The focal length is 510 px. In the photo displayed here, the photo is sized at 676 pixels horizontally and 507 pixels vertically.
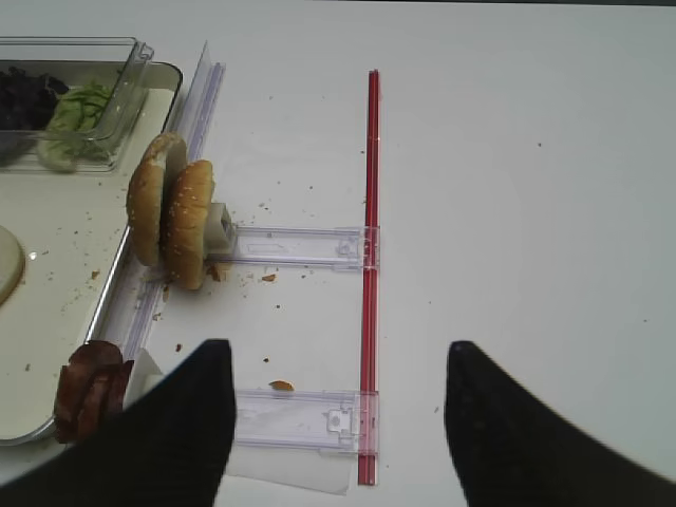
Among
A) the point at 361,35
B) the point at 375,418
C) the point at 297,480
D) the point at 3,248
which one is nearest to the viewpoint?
the point at 297,480

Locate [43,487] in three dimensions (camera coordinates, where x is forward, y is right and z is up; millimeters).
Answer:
(65, -37, -31)

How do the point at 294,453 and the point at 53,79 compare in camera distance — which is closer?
the point at 294,453

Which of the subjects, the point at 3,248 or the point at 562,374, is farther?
the point at 3,248

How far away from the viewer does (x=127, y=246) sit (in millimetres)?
388

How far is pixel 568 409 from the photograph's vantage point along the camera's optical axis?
335mm

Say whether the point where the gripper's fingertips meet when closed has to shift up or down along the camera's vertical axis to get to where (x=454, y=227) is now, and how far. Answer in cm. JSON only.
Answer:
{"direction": "up", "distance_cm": 4.1}

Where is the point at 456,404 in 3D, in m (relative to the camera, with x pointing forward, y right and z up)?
(0.088, 0.020, -0.028)

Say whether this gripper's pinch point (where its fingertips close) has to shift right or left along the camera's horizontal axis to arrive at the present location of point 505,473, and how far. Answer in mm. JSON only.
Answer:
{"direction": "right", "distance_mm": 22}

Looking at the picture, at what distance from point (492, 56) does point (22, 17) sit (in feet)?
1.77

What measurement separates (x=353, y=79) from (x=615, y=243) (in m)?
0.29

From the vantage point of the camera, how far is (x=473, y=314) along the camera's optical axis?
14.80 inches

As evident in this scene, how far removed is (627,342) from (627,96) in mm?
276

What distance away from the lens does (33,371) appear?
1.148ft

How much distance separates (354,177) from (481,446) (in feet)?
1.28

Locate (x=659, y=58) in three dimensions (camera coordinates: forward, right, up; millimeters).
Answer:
(553, 339, 191)

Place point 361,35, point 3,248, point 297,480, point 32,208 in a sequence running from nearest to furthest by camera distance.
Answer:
point 297,480 < point 3,248 < point 32,208 < point 361,35

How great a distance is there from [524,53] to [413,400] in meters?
0.41

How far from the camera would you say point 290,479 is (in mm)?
312

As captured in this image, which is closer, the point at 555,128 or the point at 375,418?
the point at 375,418

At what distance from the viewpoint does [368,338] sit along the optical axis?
36.5 centimetres

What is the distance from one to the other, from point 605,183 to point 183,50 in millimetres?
448

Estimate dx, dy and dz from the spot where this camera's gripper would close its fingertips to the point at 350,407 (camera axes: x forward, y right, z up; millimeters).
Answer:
(217, 6, -77)

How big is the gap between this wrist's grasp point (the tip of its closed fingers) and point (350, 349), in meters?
0.24

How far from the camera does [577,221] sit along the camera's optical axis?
42.6 centimetres

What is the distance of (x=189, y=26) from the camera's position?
0.59m

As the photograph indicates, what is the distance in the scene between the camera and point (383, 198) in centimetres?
44.2
